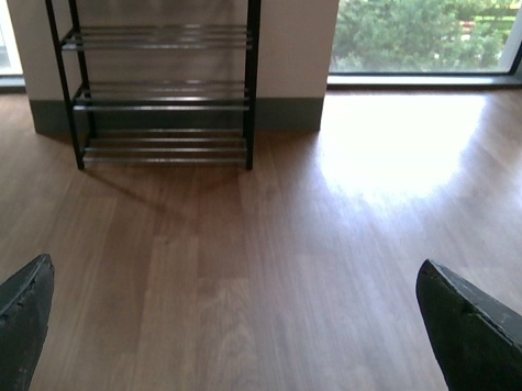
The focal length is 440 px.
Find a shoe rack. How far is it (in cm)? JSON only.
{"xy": [208, 144], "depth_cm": 133.8}
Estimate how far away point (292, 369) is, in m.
0.723
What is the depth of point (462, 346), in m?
0.084
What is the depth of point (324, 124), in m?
1.439
